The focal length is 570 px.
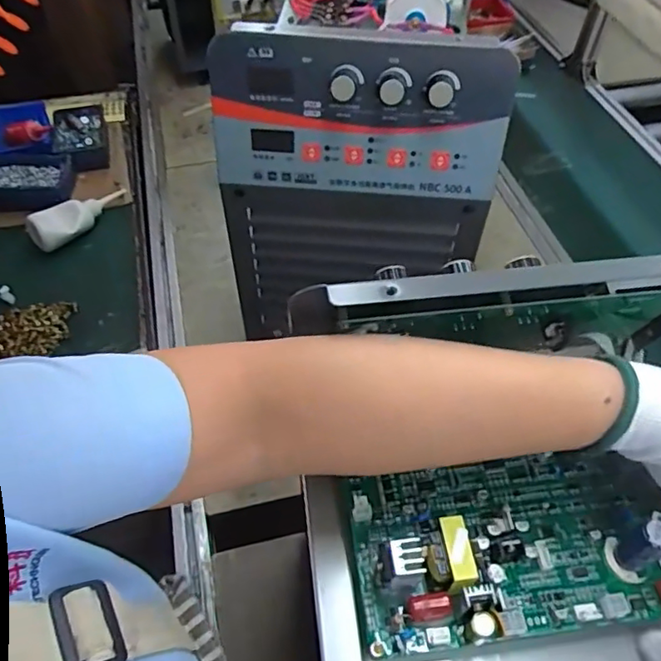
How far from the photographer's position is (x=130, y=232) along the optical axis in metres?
0.985

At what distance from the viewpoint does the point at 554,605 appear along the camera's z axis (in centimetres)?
31.4

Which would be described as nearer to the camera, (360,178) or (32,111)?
(360,178)

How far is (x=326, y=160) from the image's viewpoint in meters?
0.528

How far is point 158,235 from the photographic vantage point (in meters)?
1.037

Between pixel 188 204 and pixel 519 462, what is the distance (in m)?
0.886

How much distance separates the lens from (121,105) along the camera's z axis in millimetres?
1269

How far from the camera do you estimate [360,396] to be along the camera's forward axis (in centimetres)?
27.9

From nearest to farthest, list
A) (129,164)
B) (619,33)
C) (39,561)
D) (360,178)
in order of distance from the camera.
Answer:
(39,561) < (360,178) < (129,164) < (619,33)

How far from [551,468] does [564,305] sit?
0.353 feet

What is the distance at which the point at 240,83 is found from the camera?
1.623ft

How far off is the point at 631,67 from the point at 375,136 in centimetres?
121.6

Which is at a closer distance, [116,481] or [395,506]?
[116,481]

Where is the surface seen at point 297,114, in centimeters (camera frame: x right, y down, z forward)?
(-2.9, -19.0, 50.5)

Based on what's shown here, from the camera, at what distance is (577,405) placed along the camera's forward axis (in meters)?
0.273

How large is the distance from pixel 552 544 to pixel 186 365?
9.16 inches

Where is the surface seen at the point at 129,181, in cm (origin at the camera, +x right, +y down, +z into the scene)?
(-37.4, -27.6, 106.6)

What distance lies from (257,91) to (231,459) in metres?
0.347

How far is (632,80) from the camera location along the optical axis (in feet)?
4.612

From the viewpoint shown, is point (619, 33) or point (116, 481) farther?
point (619, 33)

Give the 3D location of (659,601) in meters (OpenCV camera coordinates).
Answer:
(0.181, 0.149, 0.315)

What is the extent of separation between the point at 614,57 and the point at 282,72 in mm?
1251

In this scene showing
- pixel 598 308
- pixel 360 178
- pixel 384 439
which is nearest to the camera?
pixel 384 439
